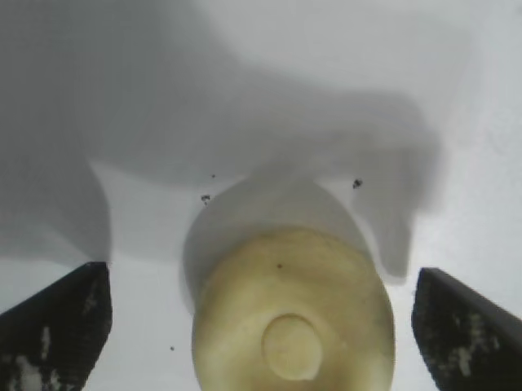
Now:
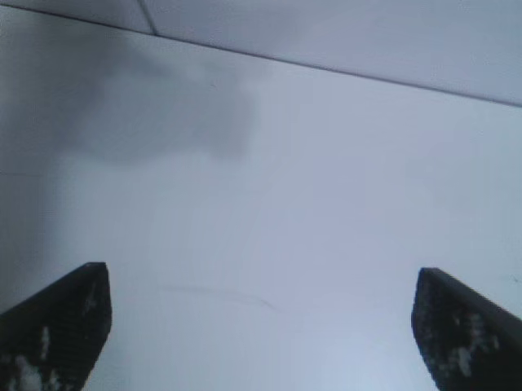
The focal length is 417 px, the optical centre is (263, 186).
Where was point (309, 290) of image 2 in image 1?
out of view
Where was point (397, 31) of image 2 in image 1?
out of view
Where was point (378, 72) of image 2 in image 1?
out of view
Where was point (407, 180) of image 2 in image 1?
out of view
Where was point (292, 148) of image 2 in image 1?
out of view
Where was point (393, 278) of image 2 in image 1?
out of view
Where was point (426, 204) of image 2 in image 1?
out of view
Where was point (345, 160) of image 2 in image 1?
out of view
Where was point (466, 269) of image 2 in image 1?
out of view
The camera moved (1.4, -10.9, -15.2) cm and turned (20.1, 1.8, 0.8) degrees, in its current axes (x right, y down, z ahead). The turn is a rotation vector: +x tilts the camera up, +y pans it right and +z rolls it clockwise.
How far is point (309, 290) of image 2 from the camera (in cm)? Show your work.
Match in image 1: out of view, so can't triangulate
Estimated depth: about 28.6 cm
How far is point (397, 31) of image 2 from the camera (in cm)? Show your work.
Match in image 1: out of view, so can't triangulate
Estimated depth: about 28.0 cm
